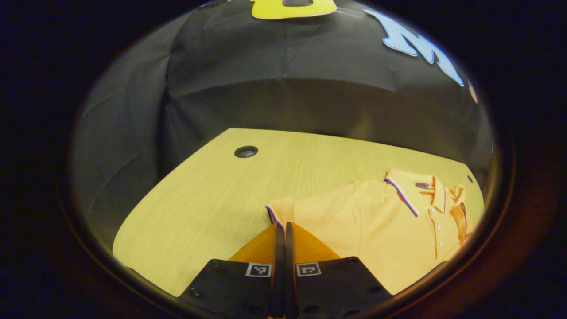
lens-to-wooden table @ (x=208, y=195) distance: 20.2 centimetres
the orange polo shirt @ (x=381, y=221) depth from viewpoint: 14.9 centimetres
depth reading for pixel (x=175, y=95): 43.7 centimetres
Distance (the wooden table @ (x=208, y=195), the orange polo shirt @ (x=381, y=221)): 26.8 centimetres
